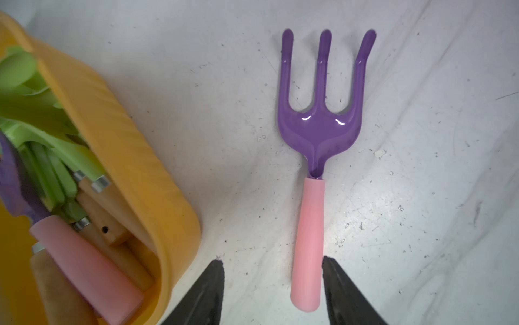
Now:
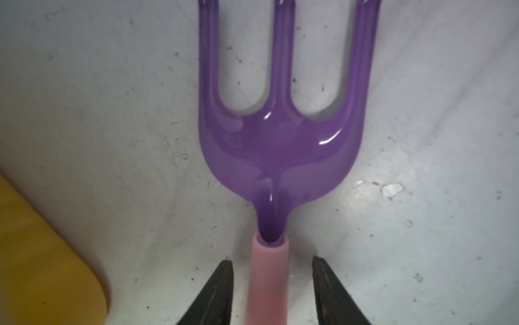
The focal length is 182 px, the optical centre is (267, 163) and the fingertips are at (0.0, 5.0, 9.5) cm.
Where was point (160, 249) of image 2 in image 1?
[240, 196]
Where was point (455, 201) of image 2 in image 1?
[414, 159]
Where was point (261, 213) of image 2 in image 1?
[310, 163]
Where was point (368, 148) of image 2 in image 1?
[365, 130]
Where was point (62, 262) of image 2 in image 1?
[183, 201]
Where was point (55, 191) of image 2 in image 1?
[180, 159]
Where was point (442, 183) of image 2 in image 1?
[406, 149]
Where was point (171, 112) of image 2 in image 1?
[259, 113]
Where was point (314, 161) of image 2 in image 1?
[337, 136]
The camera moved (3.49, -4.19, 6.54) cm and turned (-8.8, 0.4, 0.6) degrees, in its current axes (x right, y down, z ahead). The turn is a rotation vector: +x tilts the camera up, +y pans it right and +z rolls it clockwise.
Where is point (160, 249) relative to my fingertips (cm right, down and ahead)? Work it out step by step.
Match in image 1: (240, 196)
Lens distortion: small
Corrected for the turn = (240, 196) rotated by (8.8, -0.4, -0.6) degrees = (239, 168)
Shift in y = 168 - 249 = -81 px
Pixels from centre = 168 - 163 = 5 px
Depth = (focal length · move down - pixels from centre · move ahead) / shift = (182 · (-4.19) - 5 · 6.54) / (-81) = (-762.58 - 32.7) / (-81) = -795.28 / (-81) = 9.8 cm
Right of the camera ≈ -5.8 cm
Down from the camera ≈ 4.4 cm
Offset = (right, down, depth) - fingertips = (-5.8, 4.4, 9.8) - (0.0, 5.0, 9.5) = (-5.8, -0.6, 0.3) cm
Between the fingers? no
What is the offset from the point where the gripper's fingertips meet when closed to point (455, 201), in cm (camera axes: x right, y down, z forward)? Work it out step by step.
Match in image 1: (414, 159)
Lens distortion: small
Corrected for the turn = (414, 159) rotated by (8.8, -0.4, -0.6) degrees = (414, 129)
Shift in y = 129 - 201 = -72 px
Pixels from centre = 129 - 163 = -34 px
Depth = (focal length · move down - pixels from centre · move ahead) / shift = (182 · (-4.19) - (-34) · 6.54) / (-72) = (-762.58 - (-222.36)) / (-72) = -540.22 / (-72) = 7.5 cm
Right of the camera = (x - centre x) · depth / focal length = (455 - 267) · 7.5 / 182 = 7.7 cm
Down from the camera = (y - centre y) · depth / focal length = (201 - 163) · 7.5 / 182 = 1.6 cm
Offset = (right, down, depth) - fingertips = (7.7, 1.6, 7.5) - (0.0, 5.0, 9.5) = (7.7, -3.4, -2.0) cm
Between the fingers? no
